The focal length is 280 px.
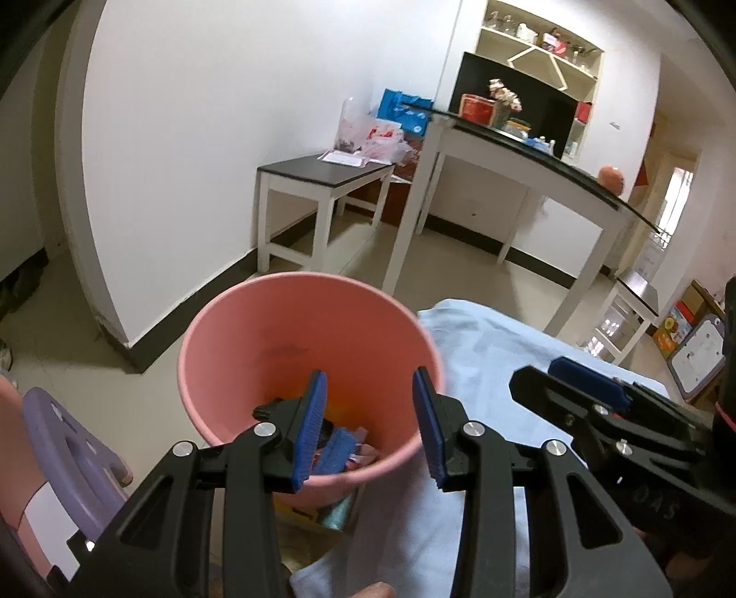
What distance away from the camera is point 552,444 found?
0.065 m

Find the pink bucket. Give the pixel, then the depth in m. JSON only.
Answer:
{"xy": [229, 322], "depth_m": 0.263}

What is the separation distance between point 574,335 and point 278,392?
1.652 metres

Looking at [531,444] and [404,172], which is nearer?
[531,444]

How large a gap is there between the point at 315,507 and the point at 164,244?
72.2 centimetres

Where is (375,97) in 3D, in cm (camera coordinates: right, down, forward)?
(3.8, -135.6, 150.8)

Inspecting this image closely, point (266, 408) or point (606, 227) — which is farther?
point (606, 227)

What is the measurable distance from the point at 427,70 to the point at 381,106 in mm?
415

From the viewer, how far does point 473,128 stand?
562 millimetres

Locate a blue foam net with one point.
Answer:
(339,452)

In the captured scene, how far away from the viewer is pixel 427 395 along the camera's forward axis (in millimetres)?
101

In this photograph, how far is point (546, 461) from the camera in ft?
0.197

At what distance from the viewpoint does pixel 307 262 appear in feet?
3.474

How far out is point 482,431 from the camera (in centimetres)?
7.5

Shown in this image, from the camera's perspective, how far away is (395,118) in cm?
152.5

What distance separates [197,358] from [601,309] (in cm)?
163.5

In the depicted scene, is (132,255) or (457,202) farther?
(457,202)

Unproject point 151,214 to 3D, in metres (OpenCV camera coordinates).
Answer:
(-0.547, -0.222, 0.528)

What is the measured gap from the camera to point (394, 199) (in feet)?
5.755
